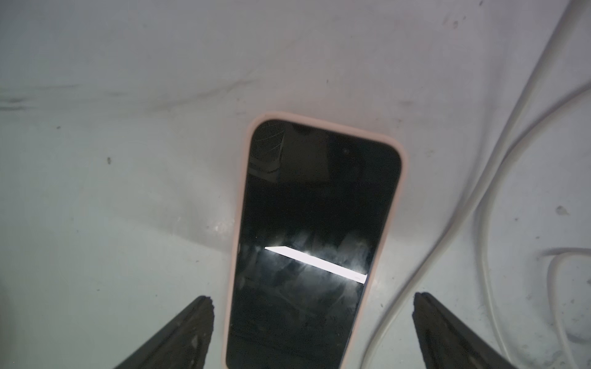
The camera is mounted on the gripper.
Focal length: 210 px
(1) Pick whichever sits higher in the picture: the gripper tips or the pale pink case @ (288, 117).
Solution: The pale pink case @ (288, 117)
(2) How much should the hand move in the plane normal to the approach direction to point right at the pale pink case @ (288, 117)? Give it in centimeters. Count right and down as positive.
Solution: [-0.8, -7.1]
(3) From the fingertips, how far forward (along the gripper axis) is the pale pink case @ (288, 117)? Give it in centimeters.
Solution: 3.6
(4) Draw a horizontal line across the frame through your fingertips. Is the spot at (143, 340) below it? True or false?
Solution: True
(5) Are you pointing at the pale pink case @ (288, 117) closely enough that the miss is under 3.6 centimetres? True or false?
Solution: False
